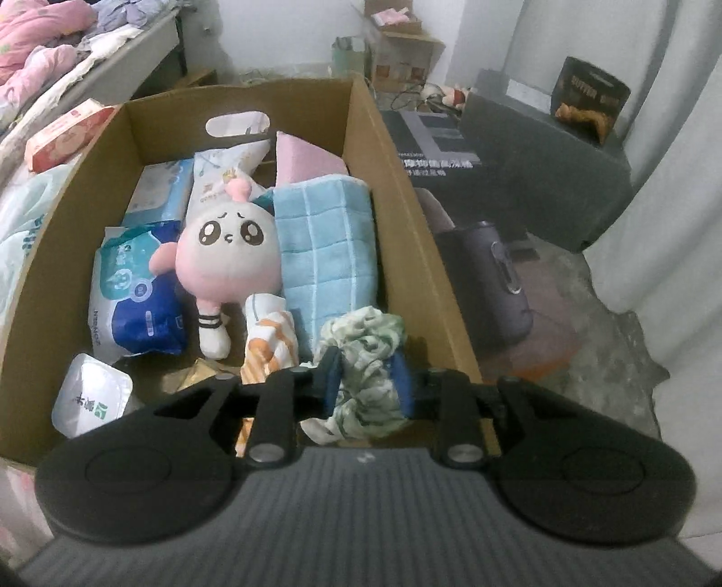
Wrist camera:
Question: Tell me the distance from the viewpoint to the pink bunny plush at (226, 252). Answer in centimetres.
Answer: I'd estimate 22.1 cm.

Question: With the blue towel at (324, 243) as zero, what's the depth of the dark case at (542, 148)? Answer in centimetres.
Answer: Close to 51.6 cm.

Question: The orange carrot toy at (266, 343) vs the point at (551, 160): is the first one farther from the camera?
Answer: no

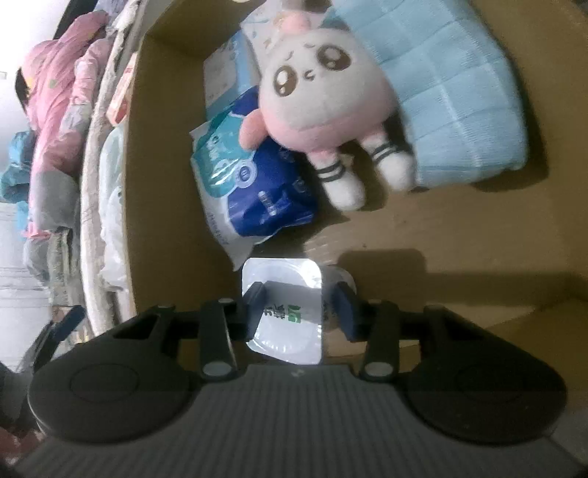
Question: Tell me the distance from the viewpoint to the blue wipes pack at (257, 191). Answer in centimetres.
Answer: I'd estimate 18.8 cm.

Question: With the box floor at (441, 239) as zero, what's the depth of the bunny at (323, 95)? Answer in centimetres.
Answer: Close to -2.2 cm.

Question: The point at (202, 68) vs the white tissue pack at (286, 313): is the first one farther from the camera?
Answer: yes

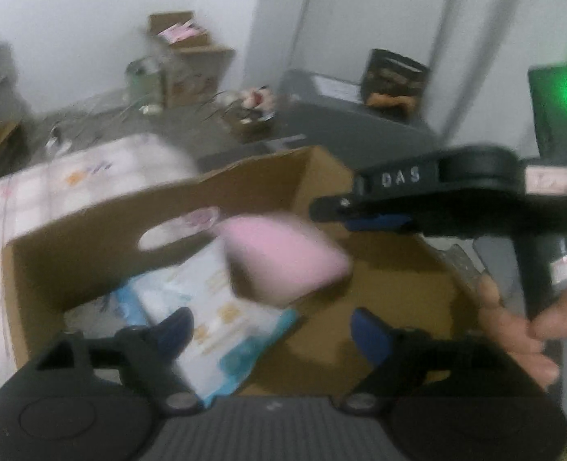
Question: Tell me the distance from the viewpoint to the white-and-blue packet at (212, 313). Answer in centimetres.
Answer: I'd estimate 22.6 cm.

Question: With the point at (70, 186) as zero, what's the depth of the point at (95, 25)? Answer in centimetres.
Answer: Close to 76.5 cm.

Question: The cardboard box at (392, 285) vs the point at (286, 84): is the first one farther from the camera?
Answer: no

